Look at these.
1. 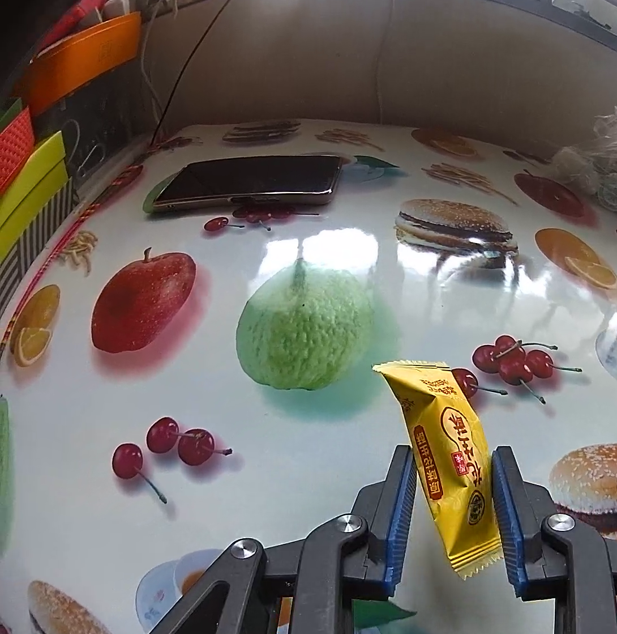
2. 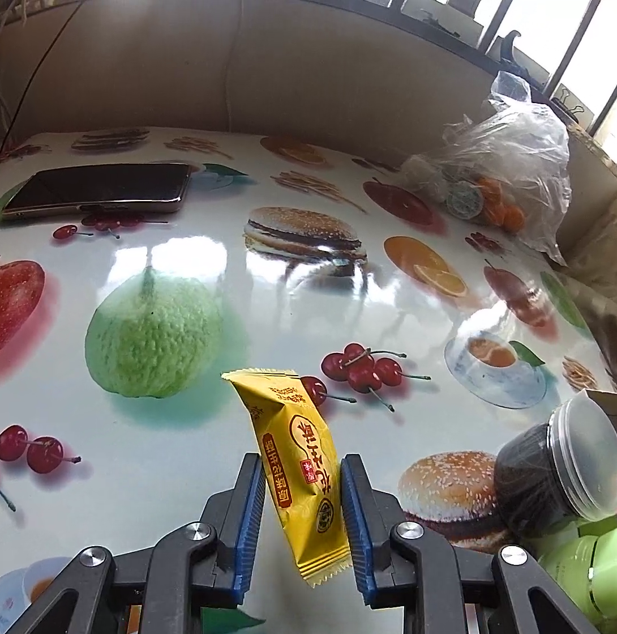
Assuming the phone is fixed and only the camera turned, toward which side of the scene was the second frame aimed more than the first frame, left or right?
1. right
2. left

1

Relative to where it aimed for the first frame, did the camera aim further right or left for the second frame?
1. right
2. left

1

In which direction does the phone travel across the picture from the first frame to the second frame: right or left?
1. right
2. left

2

